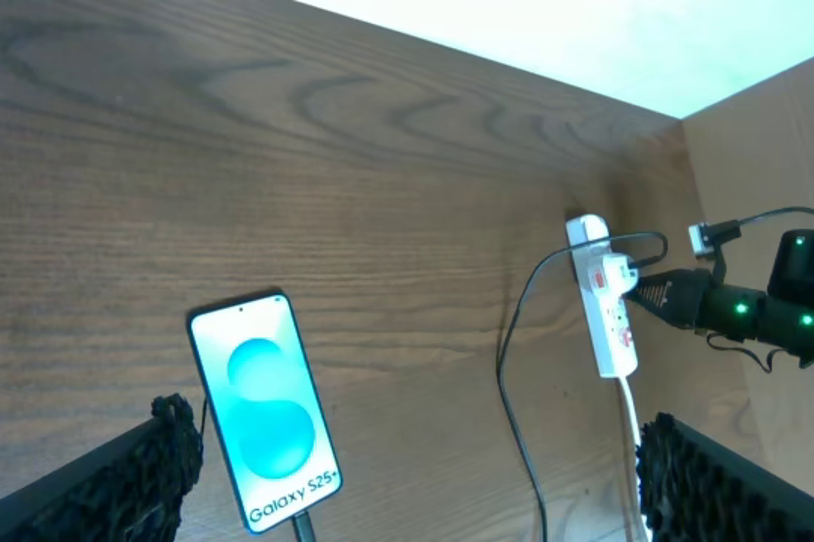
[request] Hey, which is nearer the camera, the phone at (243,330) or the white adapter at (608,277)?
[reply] phone
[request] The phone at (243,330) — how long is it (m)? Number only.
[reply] 0.160
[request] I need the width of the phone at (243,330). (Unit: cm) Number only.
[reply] 7.3
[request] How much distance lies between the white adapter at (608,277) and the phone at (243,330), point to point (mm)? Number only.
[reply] 413
